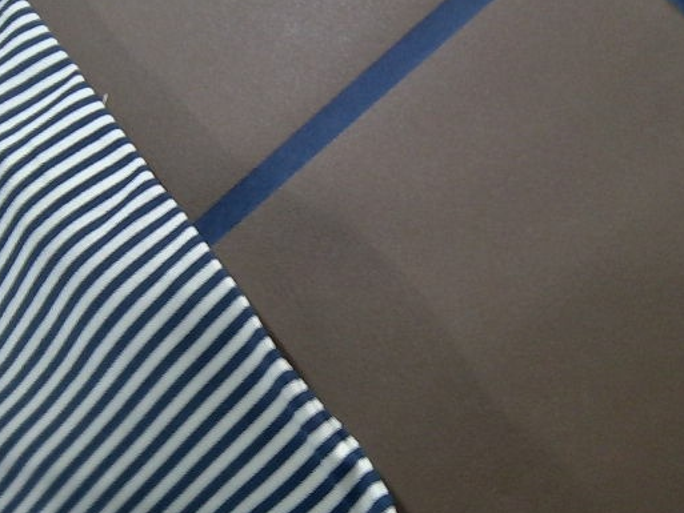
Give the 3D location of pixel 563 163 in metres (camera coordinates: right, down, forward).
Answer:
(0.062, -0.026, 0.173)

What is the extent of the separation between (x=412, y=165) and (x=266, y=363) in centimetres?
7.1

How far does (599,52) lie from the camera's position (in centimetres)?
17.5

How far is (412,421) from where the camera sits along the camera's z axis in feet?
0.560

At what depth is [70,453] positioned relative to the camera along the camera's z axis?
0.177 m

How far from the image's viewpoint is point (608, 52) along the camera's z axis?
6.87 inches

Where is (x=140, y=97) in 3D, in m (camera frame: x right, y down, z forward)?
(-0.066, -0.052, 0.202)

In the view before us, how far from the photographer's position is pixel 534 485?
0.163 metres

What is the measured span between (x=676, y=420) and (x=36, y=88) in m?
0.210

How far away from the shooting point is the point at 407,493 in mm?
168

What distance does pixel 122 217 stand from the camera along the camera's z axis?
18.2 centimetres

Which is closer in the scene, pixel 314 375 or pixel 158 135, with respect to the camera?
pixel 314 375

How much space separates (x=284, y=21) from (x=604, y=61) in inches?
3.82

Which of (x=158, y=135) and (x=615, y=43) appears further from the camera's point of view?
(x=158, y=135)

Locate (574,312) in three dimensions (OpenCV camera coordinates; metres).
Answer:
(0.063, 0.015, 0.167)

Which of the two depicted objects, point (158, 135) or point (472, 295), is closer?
point (472, 295)

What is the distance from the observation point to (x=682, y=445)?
0.516 ft

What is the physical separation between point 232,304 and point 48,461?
72mm

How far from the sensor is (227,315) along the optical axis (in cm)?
17.2

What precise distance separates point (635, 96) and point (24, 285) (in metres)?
0.185

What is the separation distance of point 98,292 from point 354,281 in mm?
74
